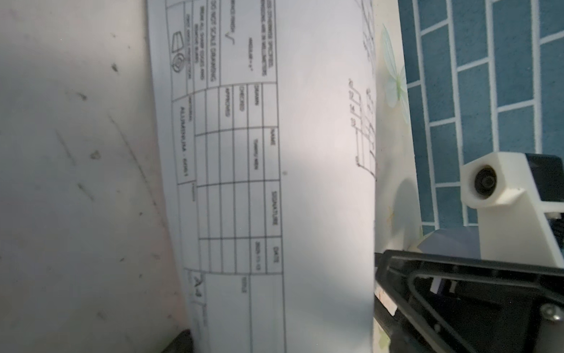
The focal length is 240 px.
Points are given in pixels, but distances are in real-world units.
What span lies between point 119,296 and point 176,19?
89mm

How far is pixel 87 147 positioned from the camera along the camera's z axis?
79 millimetres

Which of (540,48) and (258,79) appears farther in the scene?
(540,48)

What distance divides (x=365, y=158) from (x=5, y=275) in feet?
0.356

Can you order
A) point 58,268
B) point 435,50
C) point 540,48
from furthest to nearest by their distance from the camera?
1. point 435,50
2. point 540,48
3. point 58,268

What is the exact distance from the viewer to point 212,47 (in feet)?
0.270

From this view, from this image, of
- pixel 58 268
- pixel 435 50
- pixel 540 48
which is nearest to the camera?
pixel 58 268

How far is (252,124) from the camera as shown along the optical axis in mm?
78

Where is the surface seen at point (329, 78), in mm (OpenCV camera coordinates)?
(16, -30, 82)

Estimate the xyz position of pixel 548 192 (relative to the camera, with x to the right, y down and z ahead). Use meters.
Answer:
(0.142, 0.008, 0.122)

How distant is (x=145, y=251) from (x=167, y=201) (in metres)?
0.018

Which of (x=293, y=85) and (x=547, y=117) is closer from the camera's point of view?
(x=293, y=85)

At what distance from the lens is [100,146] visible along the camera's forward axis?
8.1 cm

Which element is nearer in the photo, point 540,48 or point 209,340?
point 209,340

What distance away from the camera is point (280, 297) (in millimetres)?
74

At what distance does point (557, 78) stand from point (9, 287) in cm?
47.7

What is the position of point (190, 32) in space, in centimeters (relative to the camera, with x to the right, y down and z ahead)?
(-3.0, -4.4, 8.5)

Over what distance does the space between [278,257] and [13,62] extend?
88 mm

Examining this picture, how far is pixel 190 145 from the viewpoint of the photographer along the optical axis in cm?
8.3

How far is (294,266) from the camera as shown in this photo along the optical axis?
7.4 cm

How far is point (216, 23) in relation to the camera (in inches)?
3.25

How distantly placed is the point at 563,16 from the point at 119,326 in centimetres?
47.5

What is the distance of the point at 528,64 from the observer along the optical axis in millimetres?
299
